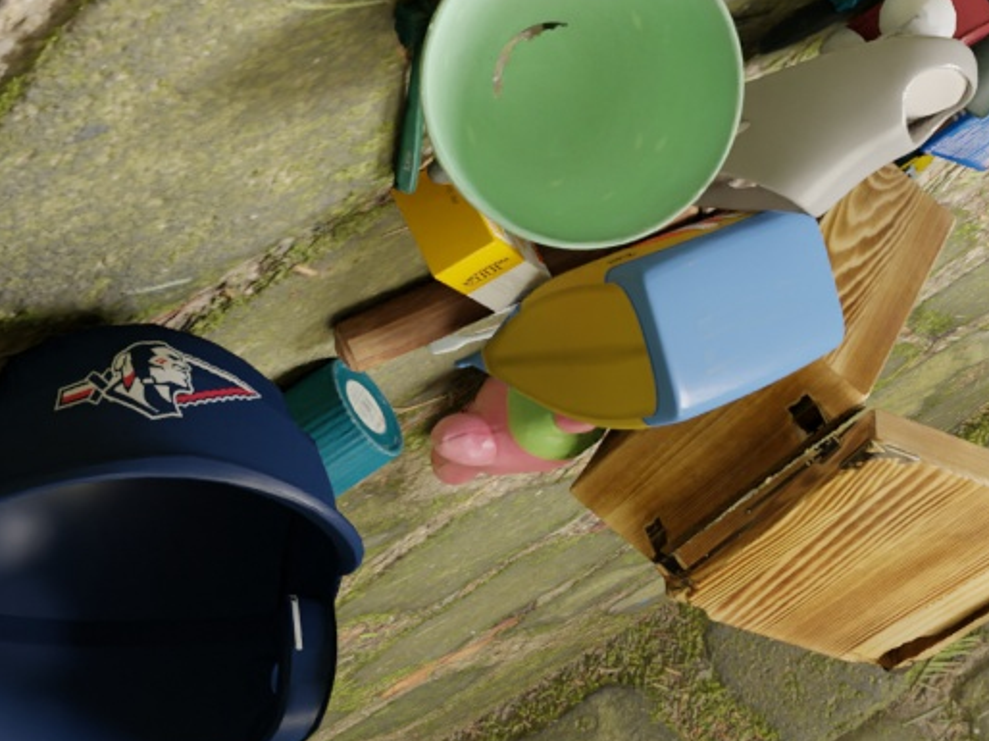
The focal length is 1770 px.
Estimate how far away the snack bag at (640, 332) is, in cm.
111.1
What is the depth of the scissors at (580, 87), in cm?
96.6
